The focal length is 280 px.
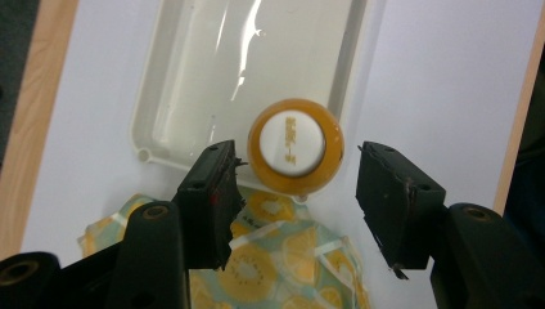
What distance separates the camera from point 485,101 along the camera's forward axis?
270 millimetres

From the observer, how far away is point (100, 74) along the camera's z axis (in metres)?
0.33

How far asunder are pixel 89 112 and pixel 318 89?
0.27 meters

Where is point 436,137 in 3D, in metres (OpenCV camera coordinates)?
(0.163, -0.018, 0.276)

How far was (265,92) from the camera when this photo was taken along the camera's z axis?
0.30m

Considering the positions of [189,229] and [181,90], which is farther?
[181,90]

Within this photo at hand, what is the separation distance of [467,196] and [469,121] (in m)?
0.07

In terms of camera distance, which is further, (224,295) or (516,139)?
(516,139)

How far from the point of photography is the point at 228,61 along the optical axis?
0.31 metres

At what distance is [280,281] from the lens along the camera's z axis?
0.733 feet

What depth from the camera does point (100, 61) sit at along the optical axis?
0.33 metres

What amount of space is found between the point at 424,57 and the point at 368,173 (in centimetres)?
23.8

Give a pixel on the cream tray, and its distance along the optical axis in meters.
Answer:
[152,121], 0.310 meters

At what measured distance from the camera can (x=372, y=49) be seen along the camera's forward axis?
0.29 meters

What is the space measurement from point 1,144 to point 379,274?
1413 millimetres

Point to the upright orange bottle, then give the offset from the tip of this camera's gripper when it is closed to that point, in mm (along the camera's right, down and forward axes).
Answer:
[294, 147], offset (1, -11, 15)

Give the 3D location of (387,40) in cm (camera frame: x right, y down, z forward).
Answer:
(11.8, -11.7, 28.5)

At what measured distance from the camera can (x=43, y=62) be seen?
1.159 ft

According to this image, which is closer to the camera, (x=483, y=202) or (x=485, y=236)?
(x=485, y=236)
